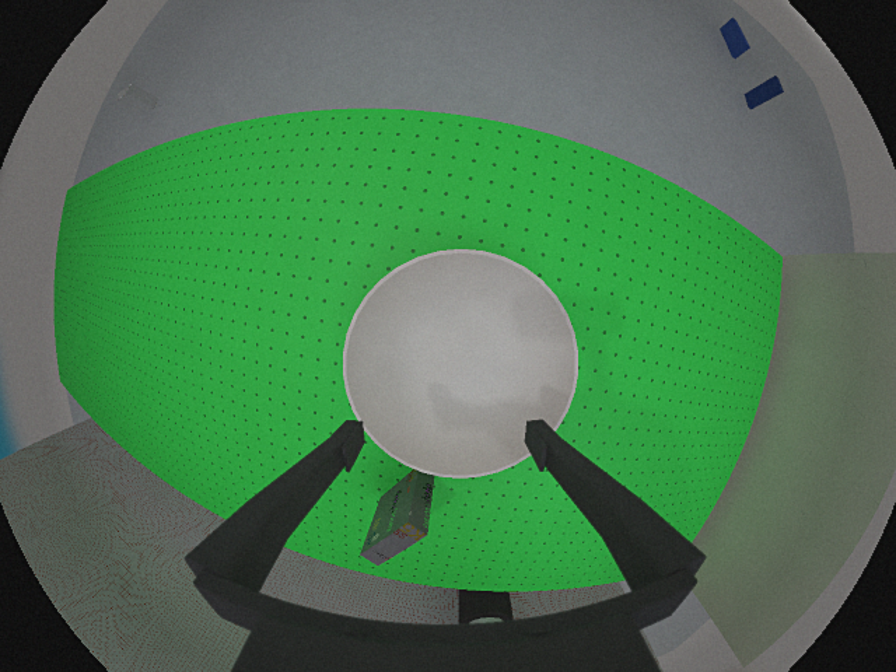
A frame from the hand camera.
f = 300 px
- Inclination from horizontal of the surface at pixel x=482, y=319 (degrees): 7
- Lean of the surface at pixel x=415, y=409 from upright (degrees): 55
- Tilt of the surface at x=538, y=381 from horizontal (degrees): 44
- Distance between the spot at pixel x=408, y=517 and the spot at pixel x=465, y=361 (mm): 145
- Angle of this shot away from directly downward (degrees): 8
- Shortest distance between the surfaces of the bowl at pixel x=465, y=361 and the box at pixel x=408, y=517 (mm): 26
